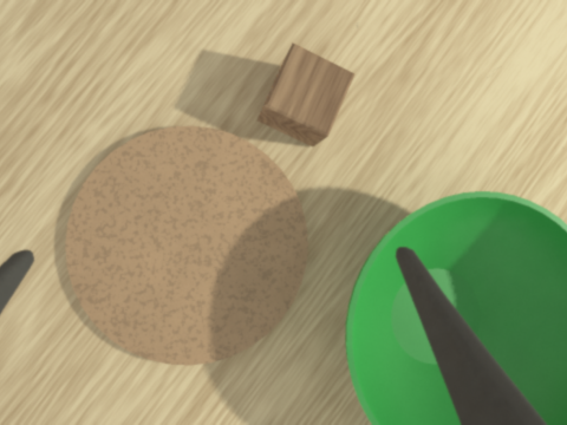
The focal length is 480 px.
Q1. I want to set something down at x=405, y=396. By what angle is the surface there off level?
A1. about 45 degrees

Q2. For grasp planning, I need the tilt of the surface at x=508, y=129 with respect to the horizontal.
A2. about 0 degrees

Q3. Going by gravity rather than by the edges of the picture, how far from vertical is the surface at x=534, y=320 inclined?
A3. about 45 degrees

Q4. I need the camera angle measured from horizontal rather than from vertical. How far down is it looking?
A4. about 80 degrees

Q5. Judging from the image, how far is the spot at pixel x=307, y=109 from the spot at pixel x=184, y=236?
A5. about 73 mm

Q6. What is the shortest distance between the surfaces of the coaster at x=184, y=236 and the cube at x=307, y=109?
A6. about 11 mm

